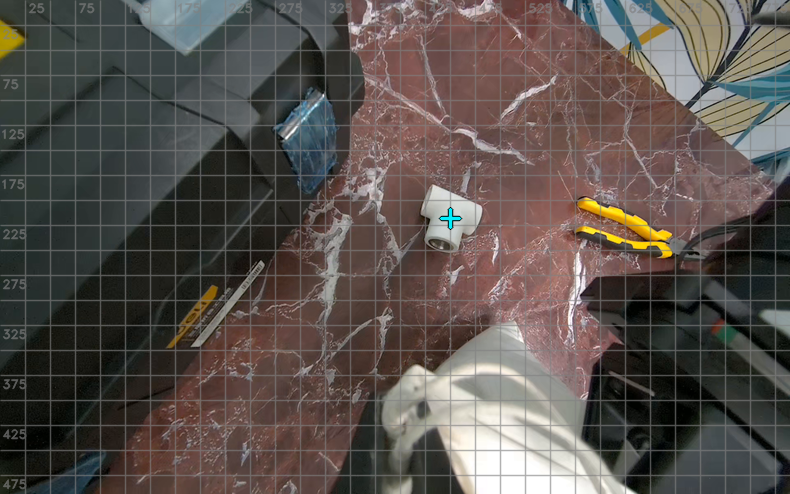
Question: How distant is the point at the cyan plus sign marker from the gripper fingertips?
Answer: 8.8 inches

